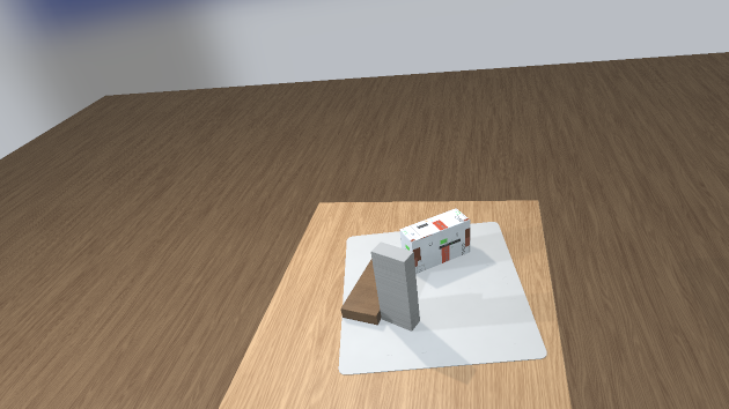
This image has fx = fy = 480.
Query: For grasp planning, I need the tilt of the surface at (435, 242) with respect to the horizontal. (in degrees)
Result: approximately 90°
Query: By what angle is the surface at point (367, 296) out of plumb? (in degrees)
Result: approximately 90°
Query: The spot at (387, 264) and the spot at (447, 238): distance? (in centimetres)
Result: approximately 28 centimeters
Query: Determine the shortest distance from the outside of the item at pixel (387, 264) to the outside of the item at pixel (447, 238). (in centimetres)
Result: approximately 14 centimeters
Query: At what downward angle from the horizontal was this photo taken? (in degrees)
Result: approximately 32°
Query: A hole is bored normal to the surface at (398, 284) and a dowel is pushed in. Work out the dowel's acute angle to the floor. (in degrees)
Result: approximately 0°
